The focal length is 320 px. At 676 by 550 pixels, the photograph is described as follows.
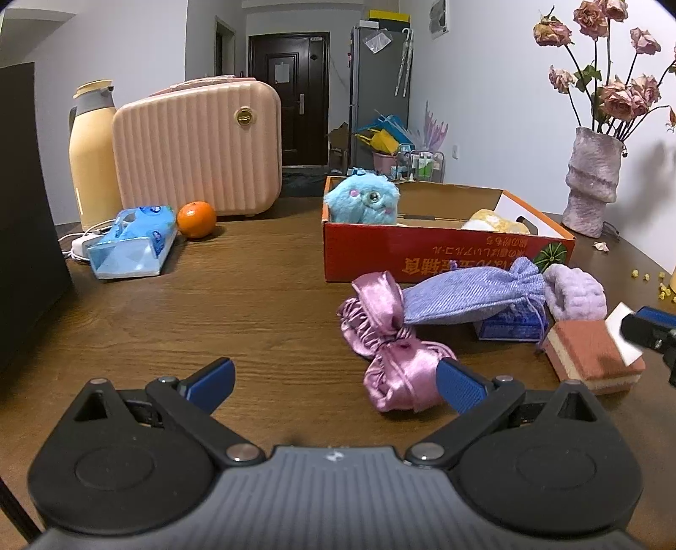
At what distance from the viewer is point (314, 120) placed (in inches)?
170.48

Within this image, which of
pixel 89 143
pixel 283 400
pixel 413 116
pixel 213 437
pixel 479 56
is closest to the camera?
pixel 213 437

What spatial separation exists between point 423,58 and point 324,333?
2771 mm

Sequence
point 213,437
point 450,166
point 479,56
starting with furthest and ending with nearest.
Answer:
point 450,166, point 479,56, point 213,437

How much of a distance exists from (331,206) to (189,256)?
212mm

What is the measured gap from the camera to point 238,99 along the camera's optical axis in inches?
16.33

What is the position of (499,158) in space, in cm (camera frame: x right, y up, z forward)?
(78.0, 59.3, 128.8)

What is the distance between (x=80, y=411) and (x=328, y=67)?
498.8 cm

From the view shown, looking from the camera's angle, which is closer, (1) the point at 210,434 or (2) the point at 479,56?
(1) the point at 210,434

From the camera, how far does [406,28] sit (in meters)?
2.254

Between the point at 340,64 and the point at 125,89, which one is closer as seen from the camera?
the point at 125,89

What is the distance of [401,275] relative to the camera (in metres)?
0.351

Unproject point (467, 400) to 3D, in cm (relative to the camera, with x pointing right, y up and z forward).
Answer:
(5.0, -4.5, 10.8)

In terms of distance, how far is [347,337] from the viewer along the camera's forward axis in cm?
26.5

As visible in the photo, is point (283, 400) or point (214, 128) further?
point (214, 128)

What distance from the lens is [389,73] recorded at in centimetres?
250.4

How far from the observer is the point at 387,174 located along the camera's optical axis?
2.587 metres

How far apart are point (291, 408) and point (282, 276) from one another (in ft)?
0.608

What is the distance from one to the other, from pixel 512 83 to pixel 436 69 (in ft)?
3.574

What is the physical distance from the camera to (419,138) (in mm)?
2445

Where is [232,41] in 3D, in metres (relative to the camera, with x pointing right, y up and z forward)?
(-1.327, 3.082, 3.014)

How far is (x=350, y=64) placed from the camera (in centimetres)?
254.0

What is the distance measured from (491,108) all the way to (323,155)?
144.28 inches
